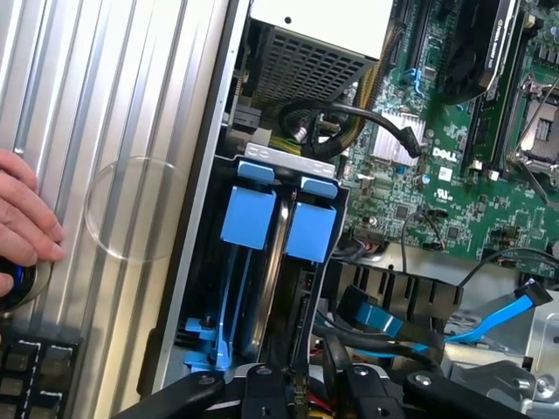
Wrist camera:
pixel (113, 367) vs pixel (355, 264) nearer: pixel (355, 264)
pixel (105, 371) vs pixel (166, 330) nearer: pixel (166, 330)
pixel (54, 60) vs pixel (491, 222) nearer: pixel (54, 60)
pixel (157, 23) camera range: 306 mm
